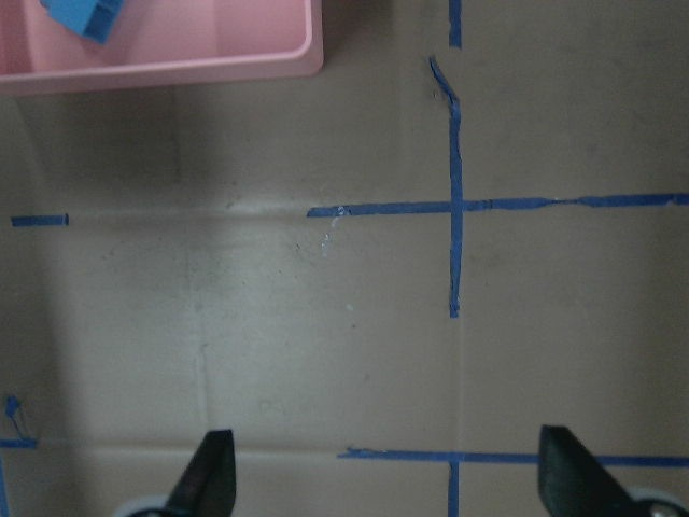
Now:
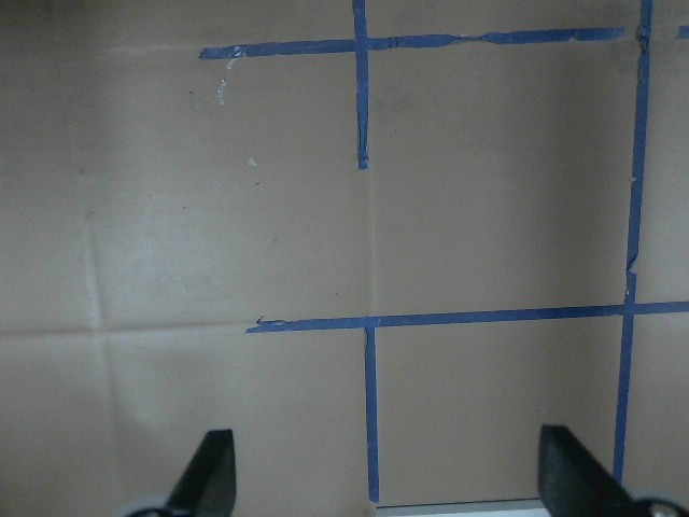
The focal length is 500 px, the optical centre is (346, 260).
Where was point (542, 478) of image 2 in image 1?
on the gripper
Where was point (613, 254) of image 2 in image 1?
out of view
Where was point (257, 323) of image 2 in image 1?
[347, 450]
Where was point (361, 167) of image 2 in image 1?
[452, 316]
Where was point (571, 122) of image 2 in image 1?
[665, 281]
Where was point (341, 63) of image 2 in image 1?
[437, 222]
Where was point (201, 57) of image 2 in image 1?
[309, 215]
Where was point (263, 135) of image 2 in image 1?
[361, 284]
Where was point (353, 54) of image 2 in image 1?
[449, 214]
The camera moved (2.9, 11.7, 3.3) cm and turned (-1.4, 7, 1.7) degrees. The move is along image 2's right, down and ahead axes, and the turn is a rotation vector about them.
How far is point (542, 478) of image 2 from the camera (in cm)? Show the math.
Match in image 1: it moves with the camera, so can't triangulate
Estimated depth ≈ 14.4 cm
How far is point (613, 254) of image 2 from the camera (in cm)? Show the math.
Match in image 1: out of view, so can't triangulate
Estimated depth ≈ 44.9 cm
